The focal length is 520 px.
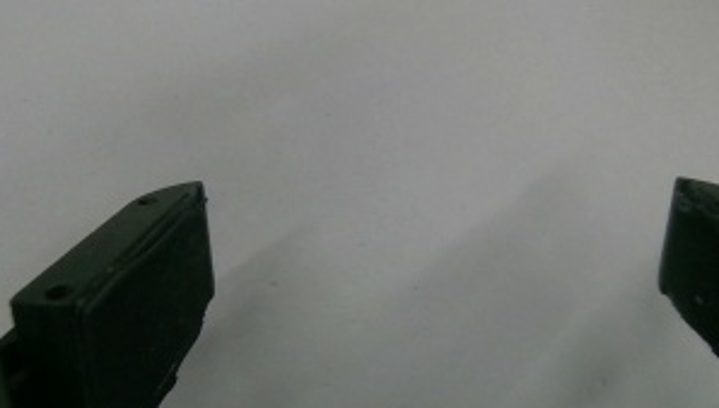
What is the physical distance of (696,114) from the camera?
5.35 inches

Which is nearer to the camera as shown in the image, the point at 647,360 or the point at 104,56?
the point at 647,360

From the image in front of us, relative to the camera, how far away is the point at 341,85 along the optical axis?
139 mm

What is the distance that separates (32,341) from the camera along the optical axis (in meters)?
0.06

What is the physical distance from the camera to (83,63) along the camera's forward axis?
14.1 cm

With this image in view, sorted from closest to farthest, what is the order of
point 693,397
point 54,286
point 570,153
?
point 54,286, point 693,397, point 570,153

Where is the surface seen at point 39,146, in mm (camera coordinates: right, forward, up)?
(-79, 130, 14)

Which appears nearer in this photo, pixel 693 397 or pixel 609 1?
pixel 693 397

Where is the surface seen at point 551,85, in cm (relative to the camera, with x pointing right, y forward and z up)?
(5.3, 14.0, 3.2)

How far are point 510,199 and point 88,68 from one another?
0.380ft

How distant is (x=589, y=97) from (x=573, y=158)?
0.02 metres

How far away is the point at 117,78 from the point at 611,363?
0.14 m

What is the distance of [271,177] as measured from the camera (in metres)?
0.13

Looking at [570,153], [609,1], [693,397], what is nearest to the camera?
[693,397]

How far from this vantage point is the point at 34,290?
64 mm

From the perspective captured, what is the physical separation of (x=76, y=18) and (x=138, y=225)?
103 mm

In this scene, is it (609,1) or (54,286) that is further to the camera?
(609,1)

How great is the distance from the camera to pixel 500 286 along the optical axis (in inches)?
4.55

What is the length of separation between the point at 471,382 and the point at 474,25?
3.87 inches

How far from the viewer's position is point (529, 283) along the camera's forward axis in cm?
11.6

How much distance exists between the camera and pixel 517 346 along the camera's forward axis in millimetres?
110

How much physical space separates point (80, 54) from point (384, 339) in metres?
0.11

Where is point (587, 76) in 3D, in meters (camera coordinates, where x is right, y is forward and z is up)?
(0.064, 0.141, 0.036)
